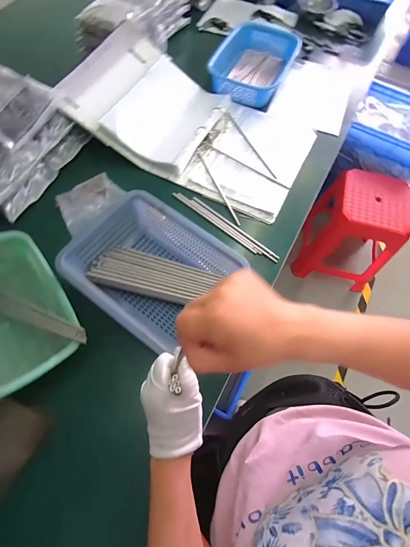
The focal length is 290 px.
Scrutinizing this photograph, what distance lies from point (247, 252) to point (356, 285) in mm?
892

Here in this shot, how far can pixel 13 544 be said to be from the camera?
423 mm

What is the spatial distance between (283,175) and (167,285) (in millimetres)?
405

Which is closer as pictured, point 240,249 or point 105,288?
point 105,288

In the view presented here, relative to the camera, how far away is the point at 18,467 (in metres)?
0.45

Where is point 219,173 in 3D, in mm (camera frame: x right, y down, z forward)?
(37, -247, 716)

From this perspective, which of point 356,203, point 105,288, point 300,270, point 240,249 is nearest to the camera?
point 105,288

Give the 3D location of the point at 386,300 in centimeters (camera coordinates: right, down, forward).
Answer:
(121.7, 18.1, 194.5)

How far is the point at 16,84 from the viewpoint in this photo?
0.62 meters

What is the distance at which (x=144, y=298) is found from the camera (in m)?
0.59

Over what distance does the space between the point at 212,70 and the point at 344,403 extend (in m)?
0.84

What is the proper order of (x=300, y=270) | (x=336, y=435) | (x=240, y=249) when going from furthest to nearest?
(x=300, y=270), (x=240, y=249), (x=336, y=435)

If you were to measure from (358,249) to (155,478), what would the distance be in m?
1.48

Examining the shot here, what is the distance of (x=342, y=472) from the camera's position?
243mm

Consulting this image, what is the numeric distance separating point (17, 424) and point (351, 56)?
1.28 meters

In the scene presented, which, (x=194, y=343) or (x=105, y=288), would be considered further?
(x=105, y=288)

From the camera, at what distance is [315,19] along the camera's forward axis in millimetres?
939

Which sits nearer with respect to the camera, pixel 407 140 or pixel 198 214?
pixel 198 214

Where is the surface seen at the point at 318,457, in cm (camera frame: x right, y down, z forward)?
(11.7, 19.1, 30.1)

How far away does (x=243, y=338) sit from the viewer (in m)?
0.22

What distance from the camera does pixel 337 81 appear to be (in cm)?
86.9

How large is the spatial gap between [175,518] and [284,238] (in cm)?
61.7

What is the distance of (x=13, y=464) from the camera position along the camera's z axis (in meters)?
0.45
